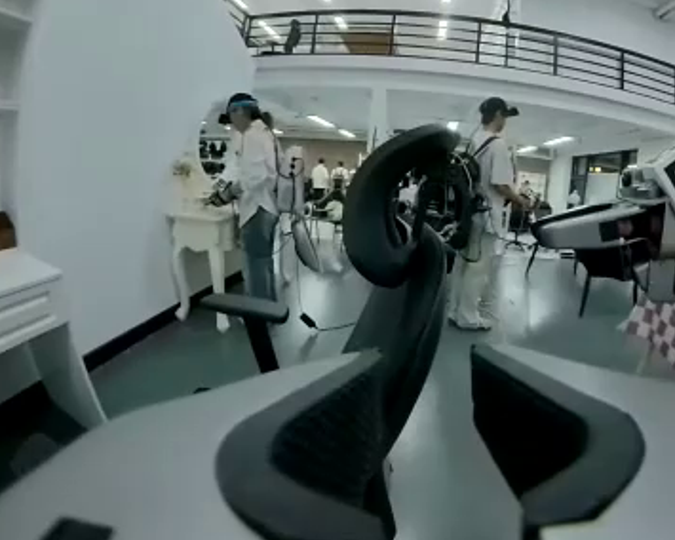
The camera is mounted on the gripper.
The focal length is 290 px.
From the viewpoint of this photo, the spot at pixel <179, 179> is 193.1 centimetres away.
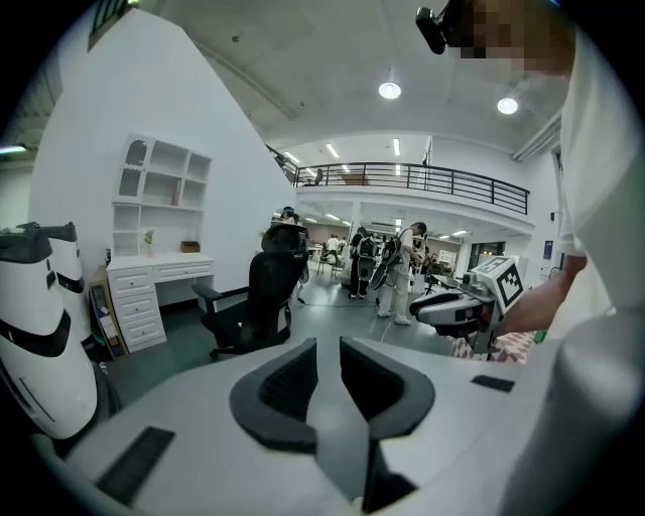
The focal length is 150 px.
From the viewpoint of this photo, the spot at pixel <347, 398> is 91.7 centimetres away.
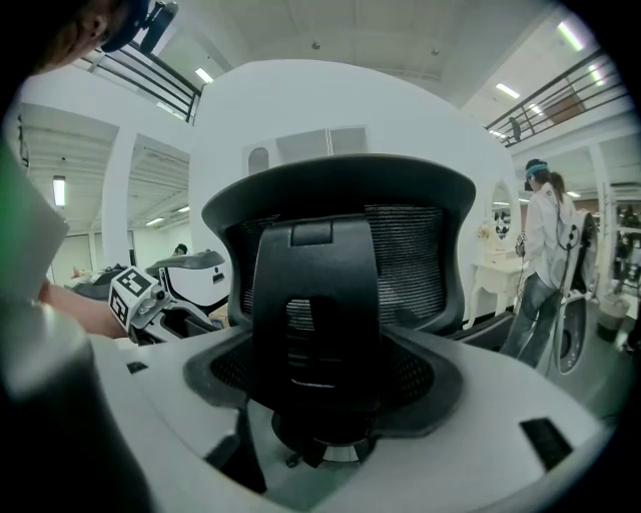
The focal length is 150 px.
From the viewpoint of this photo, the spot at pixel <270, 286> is 9.2 centimetres away.
